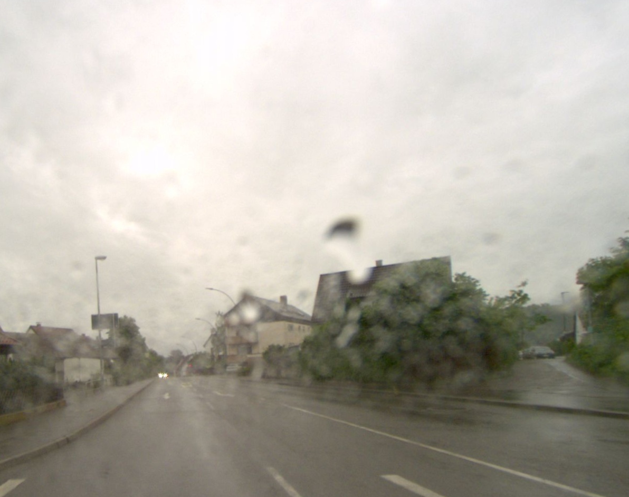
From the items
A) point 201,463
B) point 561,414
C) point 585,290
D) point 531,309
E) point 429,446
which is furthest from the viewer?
point 531,309

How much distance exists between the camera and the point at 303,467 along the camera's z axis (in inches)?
278

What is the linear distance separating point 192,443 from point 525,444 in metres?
6.00

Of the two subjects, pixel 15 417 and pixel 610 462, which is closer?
pixel 610 462

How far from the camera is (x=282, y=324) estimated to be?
68.4 meters

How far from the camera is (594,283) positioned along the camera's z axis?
26814 millimetres

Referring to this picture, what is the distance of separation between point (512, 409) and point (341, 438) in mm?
6648

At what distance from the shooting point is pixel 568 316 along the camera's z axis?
5056 cm

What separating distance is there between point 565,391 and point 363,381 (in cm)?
930

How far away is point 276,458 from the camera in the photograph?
758cm

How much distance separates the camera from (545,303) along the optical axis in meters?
44.4

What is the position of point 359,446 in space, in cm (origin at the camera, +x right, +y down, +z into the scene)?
(82, 359, 885)

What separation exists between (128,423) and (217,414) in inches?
115

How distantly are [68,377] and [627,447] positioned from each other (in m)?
33.3

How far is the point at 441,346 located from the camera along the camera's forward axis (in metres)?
22.7

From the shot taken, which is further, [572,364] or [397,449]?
[572,364]

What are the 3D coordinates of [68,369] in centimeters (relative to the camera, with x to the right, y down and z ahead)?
(-1839, 858, 3243)

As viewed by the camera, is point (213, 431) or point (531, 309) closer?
point (213, 431)

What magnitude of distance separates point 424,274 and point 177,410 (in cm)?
1268

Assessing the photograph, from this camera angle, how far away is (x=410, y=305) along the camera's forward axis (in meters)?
23.0

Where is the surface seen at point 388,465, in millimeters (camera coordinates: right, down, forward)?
(1129, 3268, 7400)

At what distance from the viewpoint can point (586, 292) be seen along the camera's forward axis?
30268 mm

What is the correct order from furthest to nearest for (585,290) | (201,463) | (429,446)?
(585,290) → (429,446) → (201,463)
